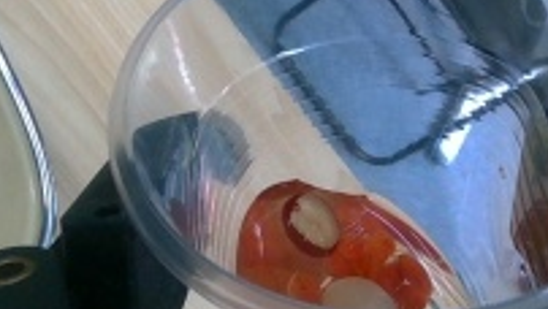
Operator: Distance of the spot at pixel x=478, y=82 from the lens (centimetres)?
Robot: 12.4 centimetres.
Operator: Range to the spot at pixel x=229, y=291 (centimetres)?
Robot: 6.4 centimetres.
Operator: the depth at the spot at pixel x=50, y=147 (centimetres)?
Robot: 31.0 centimetres.
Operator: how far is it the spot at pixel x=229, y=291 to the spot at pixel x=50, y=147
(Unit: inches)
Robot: 10.6 inches.
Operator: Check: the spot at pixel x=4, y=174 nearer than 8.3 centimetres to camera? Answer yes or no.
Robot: No.
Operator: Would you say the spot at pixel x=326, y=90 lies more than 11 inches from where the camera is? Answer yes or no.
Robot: No.
